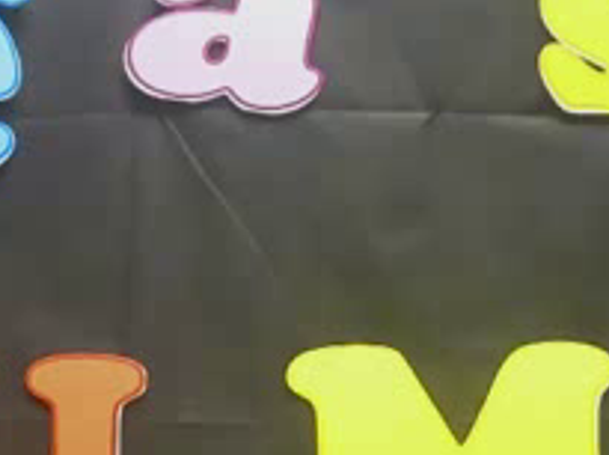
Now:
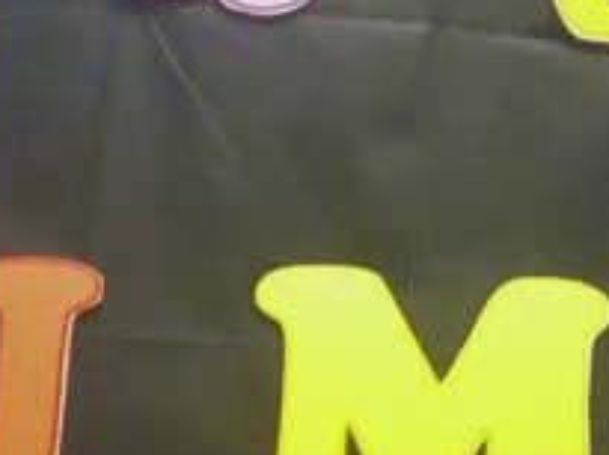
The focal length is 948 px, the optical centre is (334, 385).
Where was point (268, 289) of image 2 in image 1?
[298, 371]
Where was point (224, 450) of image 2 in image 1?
out of view
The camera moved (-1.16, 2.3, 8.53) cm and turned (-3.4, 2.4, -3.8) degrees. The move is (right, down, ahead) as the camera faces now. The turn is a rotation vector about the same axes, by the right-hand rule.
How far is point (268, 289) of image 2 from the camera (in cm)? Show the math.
Same point in image 1: (298, 371)
Lens distortion: too large to triangulate
Depth by eye ≈ 88.8 cm
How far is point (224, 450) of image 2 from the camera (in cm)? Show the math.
Same point in image 1: out of view, so can't triangulate
Depth by eye ≈ 86.3 cm
